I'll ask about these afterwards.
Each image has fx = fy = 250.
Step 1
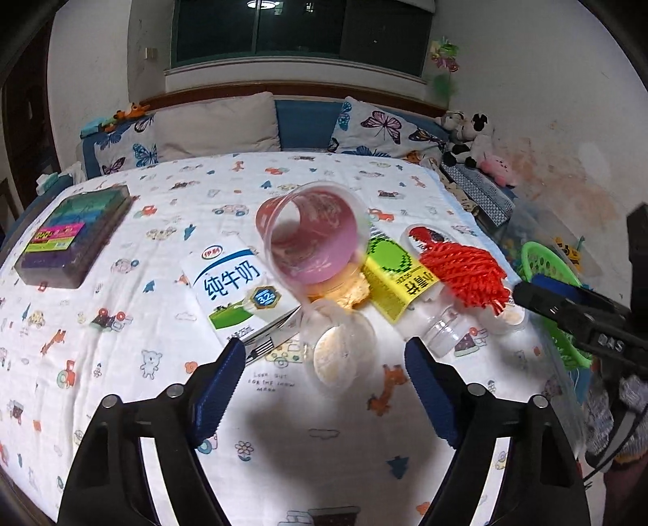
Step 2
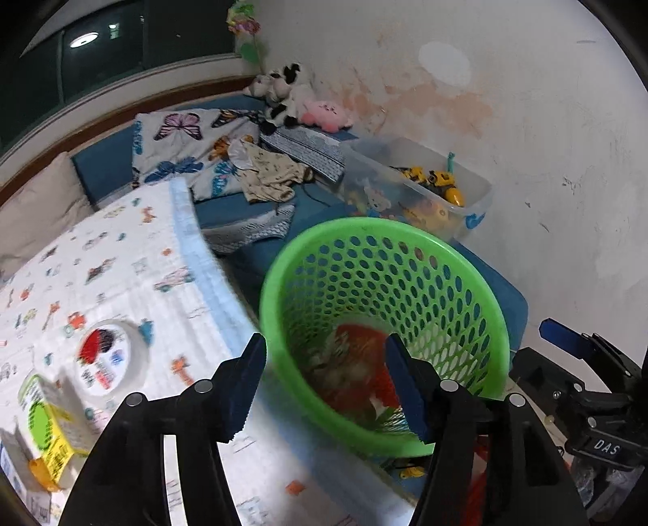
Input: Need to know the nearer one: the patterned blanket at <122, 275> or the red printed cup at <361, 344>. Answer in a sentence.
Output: Comparing the patterned blanket at <122, 275> and the red printed cup at <361, 344>, the smaller distance from the camera belongs to the patterned blanket.
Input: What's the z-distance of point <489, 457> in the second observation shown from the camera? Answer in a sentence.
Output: As far as I can tell, point <489, 457> in the second observation shown is 5.0 centimeters from the camera.
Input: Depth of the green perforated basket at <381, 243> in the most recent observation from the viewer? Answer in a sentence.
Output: The green perforated basket at <381, 243> in the most recent observation is at a depth of 32.7 centimeters.
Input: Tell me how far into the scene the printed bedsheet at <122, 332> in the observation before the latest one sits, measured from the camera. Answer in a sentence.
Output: The estimated depth of the printed bedsheet at <122, 332> in the observation before the latest one from the camera is 18.3 centimeters.
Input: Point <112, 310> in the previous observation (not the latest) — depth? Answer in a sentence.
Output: Point <112, 310> in the previous observation (not the latest) is at a depth of 19.7 centimeters.
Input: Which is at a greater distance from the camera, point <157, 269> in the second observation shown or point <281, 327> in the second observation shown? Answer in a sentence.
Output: Checking point <157, 269> in the second observation shown against point <281, 327> in the second observation shown, the farther from the camera turns out to be point <157, 269> in the second observation shown.
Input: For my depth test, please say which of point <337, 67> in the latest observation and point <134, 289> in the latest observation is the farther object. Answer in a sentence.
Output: Between point <337, 67> in the latest observation and point <134, 289> in the latest observation, the one lying at greater depth is point <337, 67> in the latest observation.
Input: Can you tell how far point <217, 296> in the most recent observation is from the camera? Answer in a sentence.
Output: Along the camera's viewing axis, point <217, 296> in the most recent observation is 23.0 centimeters out.
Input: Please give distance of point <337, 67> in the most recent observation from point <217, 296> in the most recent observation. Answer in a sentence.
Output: Measured in 3D, the distance from point <337, 67> in the most recent observation to point <217, 296> in the most recent observation is 112.4 centimeters.
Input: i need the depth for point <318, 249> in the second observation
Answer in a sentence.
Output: Relative to the camera, point <318, 249> in the second observation sits at a depth of 28.7 centimeters.
